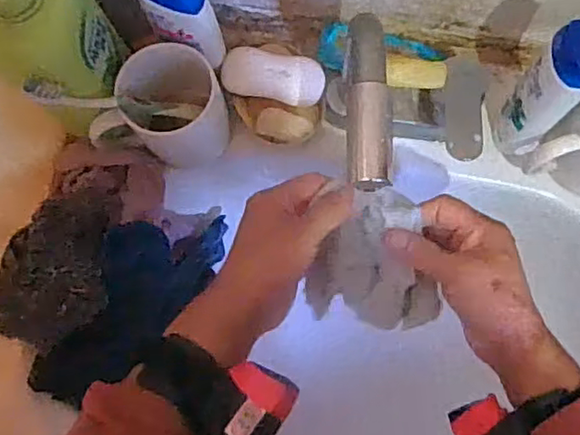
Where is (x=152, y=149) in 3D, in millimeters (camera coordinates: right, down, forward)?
(-125, -62, 557)

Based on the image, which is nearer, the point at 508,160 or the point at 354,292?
the point at 354,292

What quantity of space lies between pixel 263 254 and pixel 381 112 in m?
0.123

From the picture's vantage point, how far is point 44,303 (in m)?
0.503

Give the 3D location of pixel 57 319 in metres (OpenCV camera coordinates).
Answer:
(-0.189, 0.082, 0.505)

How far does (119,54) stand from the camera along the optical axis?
521 mm

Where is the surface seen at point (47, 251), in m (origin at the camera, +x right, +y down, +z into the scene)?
(-0.199, 0.028, 0.510)

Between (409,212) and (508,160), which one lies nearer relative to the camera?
(409,212)

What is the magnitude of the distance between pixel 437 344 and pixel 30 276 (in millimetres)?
392

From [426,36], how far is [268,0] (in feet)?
0.505

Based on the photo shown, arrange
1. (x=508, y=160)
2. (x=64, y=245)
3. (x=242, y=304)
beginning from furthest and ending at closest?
(x=508, y=160)
(x=64, y=245)
(x=242, y=304)

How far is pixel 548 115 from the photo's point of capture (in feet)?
1.611

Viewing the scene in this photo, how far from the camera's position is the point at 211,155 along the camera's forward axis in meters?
0.583

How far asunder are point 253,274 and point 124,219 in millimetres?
182

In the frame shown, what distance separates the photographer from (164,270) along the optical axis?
56.5 cm

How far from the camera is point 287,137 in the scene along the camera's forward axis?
0.551 meters

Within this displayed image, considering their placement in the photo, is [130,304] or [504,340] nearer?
[504,340]

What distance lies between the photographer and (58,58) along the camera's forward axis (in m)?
0.453

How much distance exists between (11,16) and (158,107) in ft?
0.427

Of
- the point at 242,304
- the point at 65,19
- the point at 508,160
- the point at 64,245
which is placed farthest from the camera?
the point at 508,160

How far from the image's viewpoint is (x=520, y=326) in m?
0.398

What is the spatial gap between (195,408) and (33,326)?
0.200 m

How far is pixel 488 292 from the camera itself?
40.4 cm
